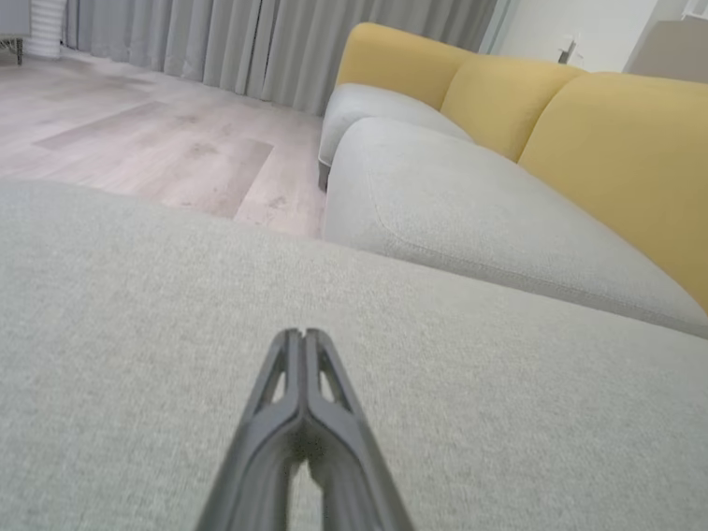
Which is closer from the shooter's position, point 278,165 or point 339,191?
point 339,191

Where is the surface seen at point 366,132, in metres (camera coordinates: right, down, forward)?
(0.028, -0.366, 1.311)

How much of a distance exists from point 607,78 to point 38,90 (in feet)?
7.340

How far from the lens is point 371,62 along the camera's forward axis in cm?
268.8

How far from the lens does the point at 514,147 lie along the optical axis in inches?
67.47

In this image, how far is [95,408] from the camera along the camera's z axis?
0.179m

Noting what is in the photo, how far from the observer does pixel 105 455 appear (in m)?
0.162

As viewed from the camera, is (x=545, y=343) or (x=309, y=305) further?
(x=545, y=343)

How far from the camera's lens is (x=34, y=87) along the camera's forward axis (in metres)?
2.018

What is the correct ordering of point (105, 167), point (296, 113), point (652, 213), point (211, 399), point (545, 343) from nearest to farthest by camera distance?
point (211, 399) < point (545, 343) < point (652, 213) < point (105, 167) < point (296, 113)

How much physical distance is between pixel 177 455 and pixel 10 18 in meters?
2.873

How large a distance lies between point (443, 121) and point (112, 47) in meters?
2.632

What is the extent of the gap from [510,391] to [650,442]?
85 mm

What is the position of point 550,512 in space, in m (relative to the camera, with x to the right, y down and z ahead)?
(0.088, 0.111, 0.206)

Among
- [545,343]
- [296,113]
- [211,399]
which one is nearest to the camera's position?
[211,399]

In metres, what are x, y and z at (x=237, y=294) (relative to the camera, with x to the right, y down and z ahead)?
(-0.075, 0.019, 0.287)

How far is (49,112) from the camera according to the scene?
1738 mm

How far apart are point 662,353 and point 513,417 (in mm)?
234

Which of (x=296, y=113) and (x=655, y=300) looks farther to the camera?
(x=296, y=113)

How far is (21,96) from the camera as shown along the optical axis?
1.827 metres

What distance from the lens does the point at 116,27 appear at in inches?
126.06

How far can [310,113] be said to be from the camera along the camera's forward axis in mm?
3530

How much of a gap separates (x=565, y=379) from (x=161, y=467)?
10.12 inches
